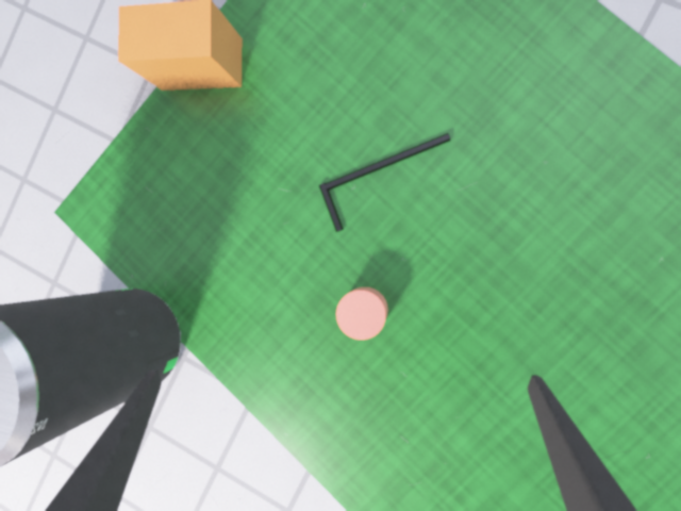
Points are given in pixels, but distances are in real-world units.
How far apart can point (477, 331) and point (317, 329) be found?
94mm

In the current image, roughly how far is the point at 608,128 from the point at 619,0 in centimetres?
7.1

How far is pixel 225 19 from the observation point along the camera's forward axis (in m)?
0.263

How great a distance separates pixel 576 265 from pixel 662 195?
0.193ft

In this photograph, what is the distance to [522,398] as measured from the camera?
0.869 feet

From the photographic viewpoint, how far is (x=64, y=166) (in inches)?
12.14

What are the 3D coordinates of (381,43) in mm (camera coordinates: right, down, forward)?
(24, -126, 276)

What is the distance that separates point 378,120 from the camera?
27.6 centimetres

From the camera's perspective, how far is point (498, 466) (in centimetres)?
26.7

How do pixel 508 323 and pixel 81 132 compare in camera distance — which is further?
pixel 81 132

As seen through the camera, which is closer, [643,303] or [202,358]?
[643,303]

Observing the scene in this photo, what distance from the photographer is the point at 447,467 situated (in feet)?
0.891

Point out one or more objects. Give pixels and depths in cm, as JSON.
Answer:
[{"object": "cylinder", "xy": [362, 313], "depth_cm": 25.4}, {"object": "can", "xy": [77, 361], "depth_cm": 20.2}, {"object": "block", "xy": [180, 45], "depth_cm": 24.7}, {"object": "hex key", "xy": [371, 169], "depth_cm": 27.3}]

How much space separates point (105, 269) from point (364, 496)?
21.8cm

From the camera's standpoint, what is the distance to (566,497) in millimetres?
112

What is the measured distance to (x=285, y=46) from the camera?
0.285 meters

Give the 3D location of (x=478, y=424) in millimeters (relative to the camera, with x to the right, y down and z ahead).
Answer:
(80, 98, 269)

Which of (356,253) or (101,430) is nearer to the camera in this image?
(356,253)
